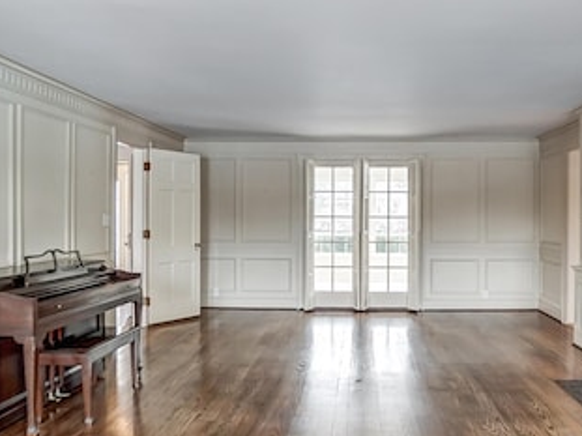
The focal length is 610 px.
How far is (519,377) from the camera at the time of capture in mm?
4872

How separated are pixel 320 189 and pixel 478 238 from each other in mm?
2233

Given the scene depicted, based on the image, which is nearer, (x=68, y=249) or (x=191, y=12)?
(x=191, y=12)

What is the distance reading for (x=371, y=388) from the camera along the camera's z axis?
15.3 ft

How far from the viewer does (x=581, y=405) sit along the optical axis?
4113 mm

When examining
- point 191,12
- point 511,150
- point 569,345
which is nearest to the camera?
point 191,12

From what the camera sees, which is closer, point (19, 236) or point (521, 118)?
point (19, 236)

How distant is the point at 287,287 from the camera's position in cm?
850

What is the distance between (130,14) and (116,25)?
0.80ft

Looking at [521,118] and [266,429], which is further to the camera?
[521,118]

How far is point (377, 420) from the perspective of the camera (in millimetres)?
3961

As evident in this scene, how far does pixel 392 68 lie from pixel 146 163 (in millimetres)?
3786

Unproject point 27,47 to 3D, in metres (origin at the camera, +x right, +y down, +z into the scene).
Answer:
(-1.66, -1.10, 4.04)

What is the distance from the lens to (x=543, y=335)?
6.44m

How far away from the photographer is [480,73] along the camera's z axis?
4.37 metres

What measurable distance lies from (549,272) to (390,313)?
6.95 feet

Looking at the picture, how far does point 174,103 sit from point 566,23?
12.2 ft

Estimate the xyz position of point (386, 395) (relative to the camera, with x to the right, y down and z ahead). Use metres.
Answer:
(0.70, 1.27, 4.47)

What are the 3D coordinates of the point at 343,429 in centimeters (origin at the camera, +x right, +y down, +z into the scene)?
(33, 128, 381)

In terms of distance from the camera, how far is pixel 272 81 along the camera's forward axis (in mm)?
4738

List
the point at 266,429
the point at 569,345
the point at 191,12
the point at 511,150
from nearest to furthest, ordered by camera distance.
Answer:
the point at 191,12 < the point at 266,429 < the point at 569,345 < the point at 511,150

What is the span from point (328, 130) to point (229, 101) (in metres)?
2.01

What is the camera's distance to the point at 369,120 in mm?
6574
